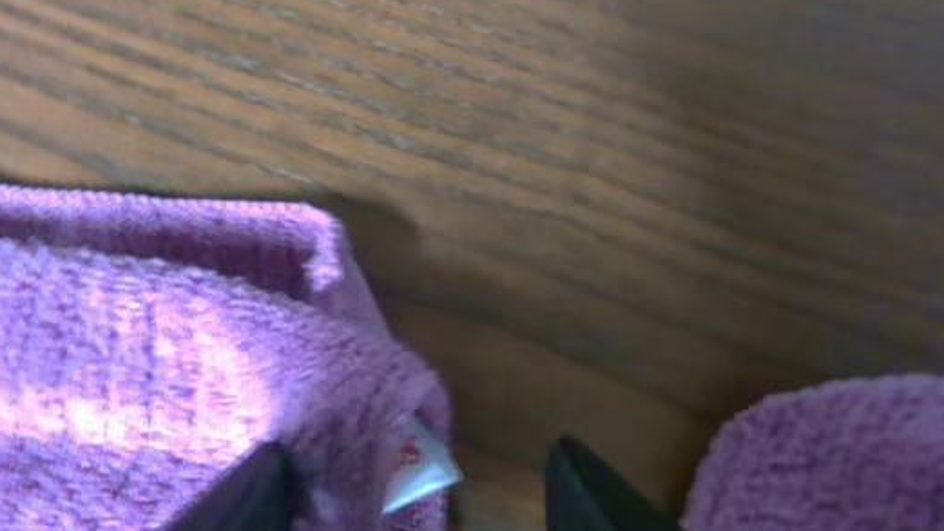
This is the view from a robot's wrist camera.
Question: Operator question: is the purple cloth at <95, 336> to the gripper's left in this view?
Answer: yes

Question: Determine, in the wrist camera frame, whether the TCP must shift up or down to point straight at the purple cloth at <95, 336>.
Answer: up

